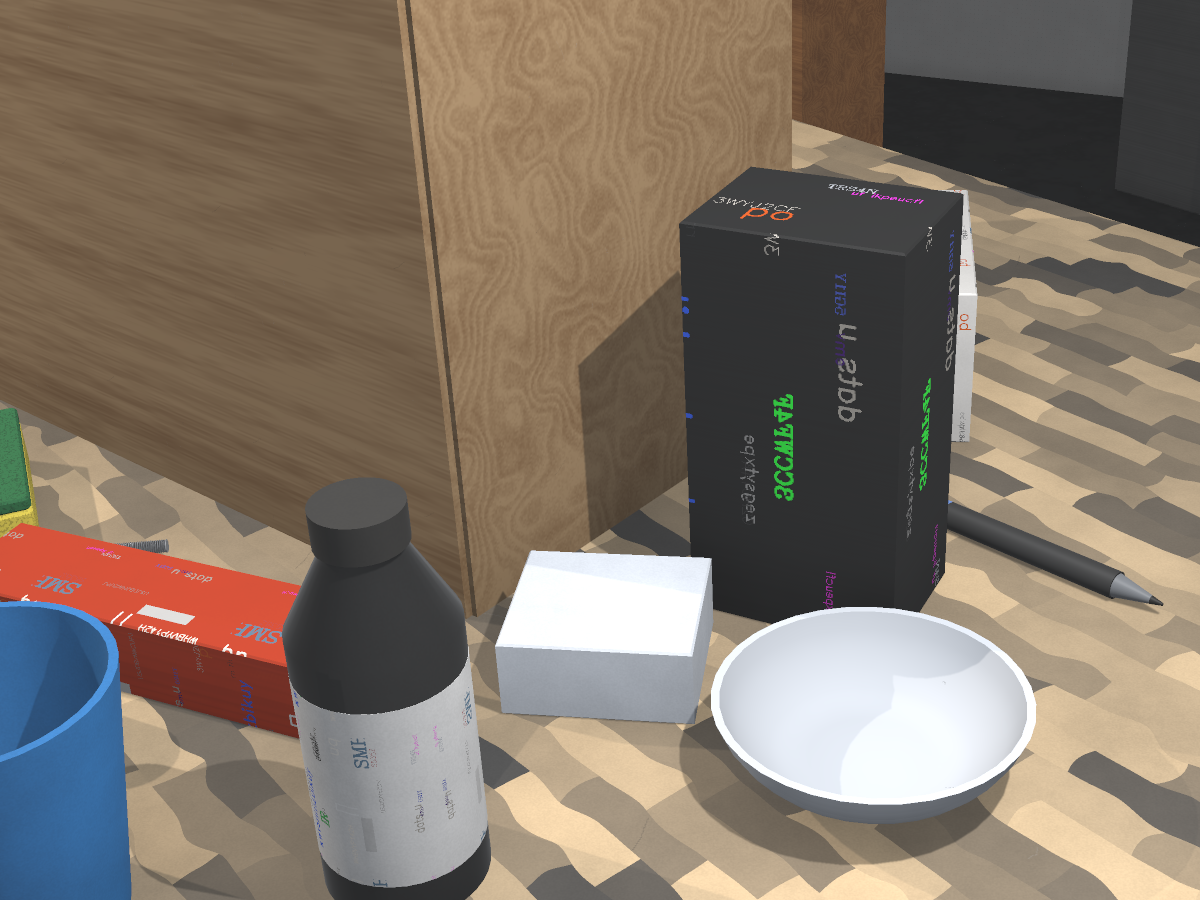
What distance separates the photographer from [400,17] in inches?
22.71

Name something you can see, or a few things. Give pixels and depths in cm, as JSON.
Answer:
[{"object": "box", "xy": [820, 390], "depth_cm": 61.8}]

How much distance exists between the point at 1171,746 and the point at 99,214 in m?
0.49

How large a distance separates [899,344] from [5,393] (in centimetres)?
50.8

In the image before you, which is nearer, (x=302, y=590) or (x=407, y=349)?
(x=302, y=590)

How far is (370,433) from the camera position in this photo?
0.69 meters

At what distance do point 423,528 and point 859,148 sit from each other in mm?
585

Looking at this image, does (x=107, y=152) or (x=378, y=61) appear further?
(x=107, y=152)

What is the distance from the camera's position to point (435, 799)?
52.9 cm

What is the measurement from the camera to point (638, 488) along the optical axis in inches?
29.85

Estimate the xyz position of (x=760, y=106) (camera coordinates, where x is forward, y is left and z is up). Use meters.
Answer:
(0.748, -0.070, 0.150)

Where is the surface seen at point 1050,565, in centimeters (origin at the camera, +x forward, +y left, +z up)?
(69.4, -18.3, -4.7)

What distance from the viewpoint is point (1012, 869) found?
0.55 m

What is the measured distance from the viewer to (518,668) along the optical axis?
2.057 ft

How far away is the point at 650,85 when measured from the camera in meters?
0.69

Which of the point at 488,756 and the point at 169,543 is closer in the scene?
the point at 488,756

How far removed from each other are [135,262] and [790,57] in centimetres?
30.2

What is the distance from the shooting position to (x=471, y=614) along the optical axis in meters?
0.70
